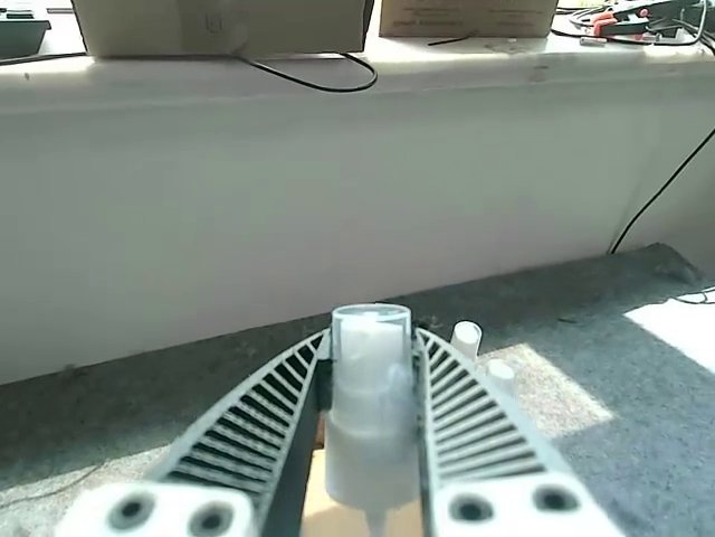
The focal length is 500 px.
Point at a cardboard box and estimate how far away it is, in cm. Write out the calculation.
Location: (251, 28)
Edge pixels: (80, 29), (365, 29)
Size in the image = 365 - 80 = 285 px
Actual size: about 17.4 cm
Depth = focal length * actual size / size in the image = 500 * 17.4 / 285 = 30.5 cm
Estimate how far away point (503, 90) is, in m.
0.47
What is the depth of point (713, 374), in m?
0.50
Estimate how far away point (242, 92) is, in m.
0.34
